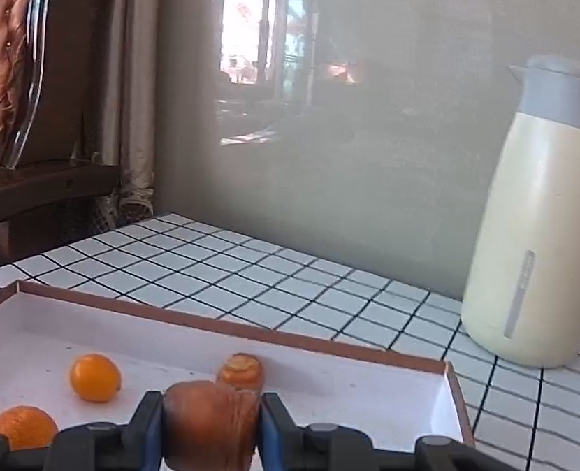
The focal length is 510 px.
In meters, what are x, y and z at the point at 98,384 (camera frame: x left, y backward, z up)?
(0.122, -0.311, -0.096)

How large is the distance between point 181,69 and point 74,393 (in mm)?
550

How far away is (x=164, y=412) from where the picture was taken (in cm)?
12.2

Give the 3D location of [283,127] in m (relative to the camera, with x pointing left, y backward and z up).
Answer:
(0.007, -0.685, 0.143)

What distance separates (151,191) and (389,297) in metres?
0.414

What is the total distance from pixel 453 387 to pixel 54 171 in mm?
543

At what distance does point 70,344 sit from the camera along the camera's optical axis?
376mm

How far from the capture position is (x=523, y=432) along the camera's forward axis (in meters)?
0.351

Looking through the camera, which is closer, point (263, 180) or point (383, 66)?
point (383, 66)

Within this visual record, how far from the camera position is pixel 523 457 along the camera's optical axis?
32.4 cm

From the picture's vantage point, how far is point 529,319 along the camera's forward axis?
0.430 meters

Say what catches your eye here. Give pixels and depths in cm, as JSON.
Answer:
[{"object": "checked worktop", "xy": [574, 421], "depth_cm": 36.8}, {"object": "brown carrot chunk", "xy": [211, 425], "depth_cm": 12.0}, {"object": "white tray", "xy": [448, 401], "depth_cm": 31.9}]

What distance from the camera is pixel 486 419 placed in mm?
365

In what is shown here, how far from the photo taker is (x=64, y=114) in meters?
0.676

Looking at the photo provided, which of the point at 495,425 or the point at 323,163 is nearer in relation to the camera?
the point at 495,425

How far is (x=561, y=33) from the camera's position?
19.46 inches

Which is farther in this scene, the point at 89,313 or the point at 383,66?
the point at 383,66

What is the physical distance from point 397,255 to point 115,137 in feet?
1.452
